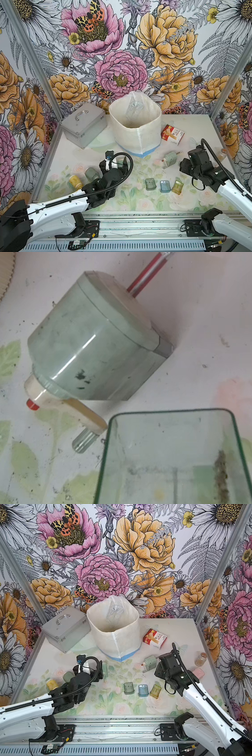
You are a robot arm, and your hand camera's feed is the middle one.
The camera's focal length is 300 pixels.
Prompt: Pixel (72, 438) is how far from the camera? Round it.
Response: 11 inches

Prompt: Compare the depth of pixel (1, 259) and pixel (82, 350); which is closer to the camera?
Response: Pixel (82, 350)

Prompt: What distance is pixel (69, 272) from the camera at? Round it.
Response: 11 inches

